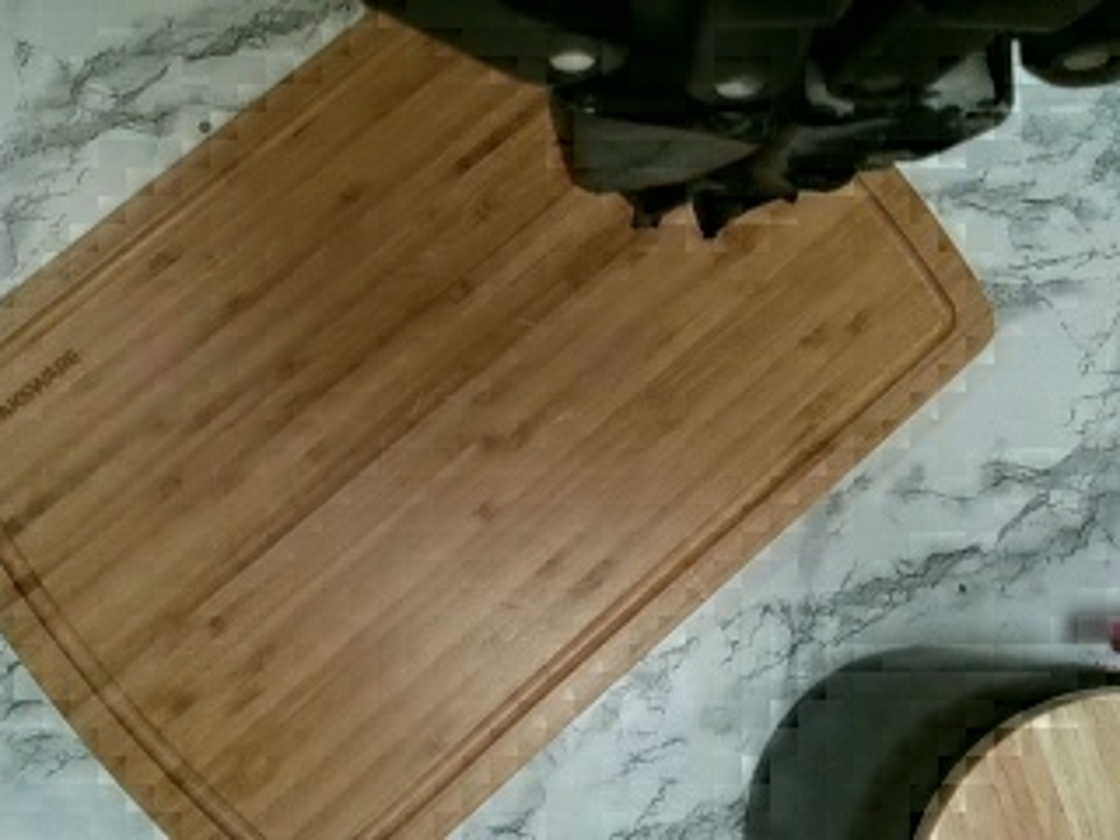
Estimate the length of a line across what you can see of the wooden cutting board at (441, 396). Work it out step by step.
True size ≈ 29.3 cm
Endpoints: (224, 131), (648, 648)
Size in the image = √((648 − 224)² + (648 − 131)²) = 669 px
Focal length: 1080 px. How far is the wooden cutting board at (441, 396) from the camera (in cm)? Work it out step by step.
Depth = focal length × true size ÷ size in the image = 1080 × 29.3 ÷ 669 = 47.3 cm
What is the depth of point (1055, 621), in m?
0.471
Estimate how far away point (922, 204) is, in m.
0.479
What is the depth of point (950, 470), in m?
0.479
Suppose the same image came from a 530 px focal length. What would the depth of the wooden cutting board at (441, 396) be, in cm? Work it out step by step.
Depth = focal length × true size ÷ size in the image = 530 × 29.3 ÷ 669 = 23.2 cm
